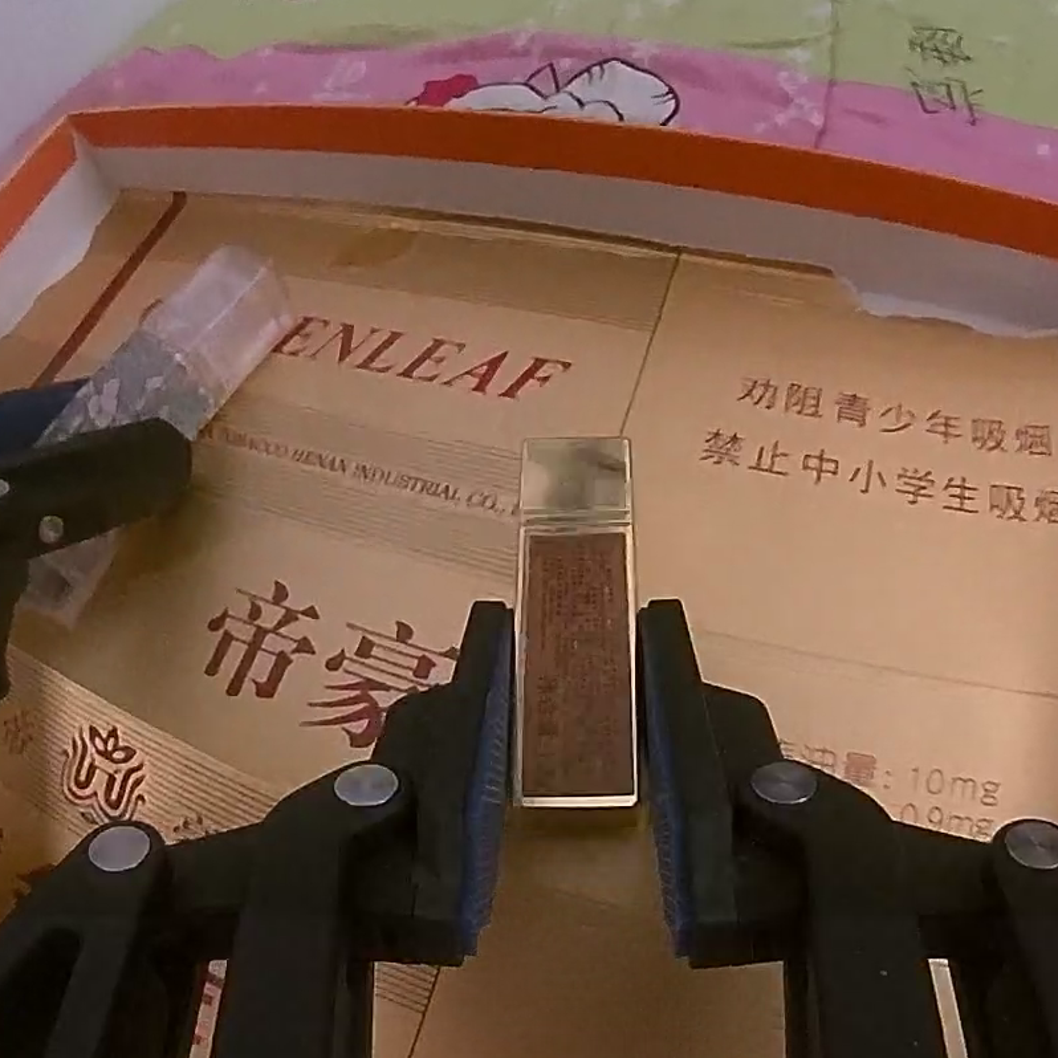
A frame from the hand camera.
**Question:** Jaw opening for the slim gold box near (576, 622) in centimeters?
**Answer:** Approx. 1.7 centimeters

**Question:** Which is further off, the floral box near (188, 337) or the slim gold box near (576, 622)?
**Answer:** The floral box

